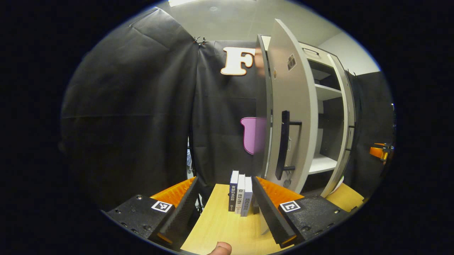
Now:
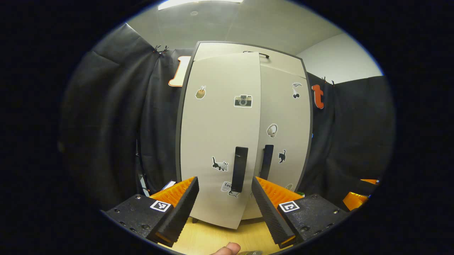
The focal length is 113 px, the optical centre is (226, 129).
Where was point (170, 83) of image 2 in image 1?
[222, 72]
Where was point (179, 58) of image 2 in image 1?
[224, 48]
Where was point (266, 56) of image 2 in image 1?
[317, 53]
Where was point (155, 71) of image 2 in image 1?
[200, 61]
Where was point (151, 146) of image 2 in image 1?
[206, 136]
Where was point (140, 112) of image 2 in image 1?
[192, 101]
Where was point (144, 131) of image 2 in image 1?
[197, 120]
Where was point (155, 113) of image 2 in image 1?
[209, 101]
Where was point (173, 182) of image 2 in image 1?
[236, 171]
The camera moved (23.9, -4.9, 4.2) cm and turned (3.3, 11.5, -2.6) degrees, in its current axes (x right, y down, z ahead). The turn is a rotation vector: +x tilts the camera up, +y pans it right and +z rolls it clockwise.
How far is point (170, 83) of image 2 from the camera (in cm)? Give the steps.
In image 1: (222, 72)
Lens distortion: too large to triangulate
Depth by eye ≈ 65.8 cm
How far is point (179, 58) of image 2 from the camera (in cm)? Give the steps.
In image 1: (224, 48)
Lens distortion: too large to triangulate
Depth by eye ≈ 65.3 cm
